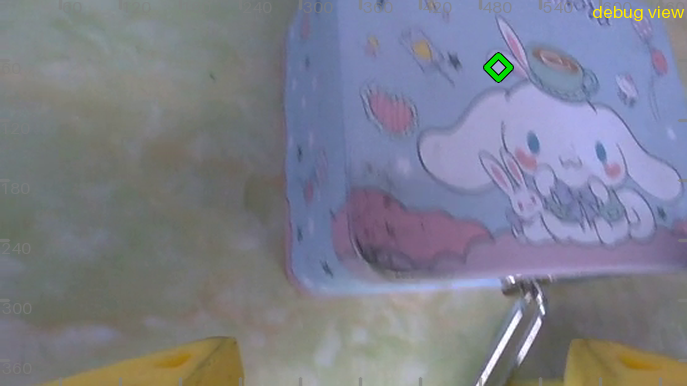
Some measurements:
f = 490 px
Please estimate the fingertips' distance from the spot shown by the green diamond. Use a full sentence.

Right now, the spot shown by the green diamond is 11.1 centimeters from the gripper tips.

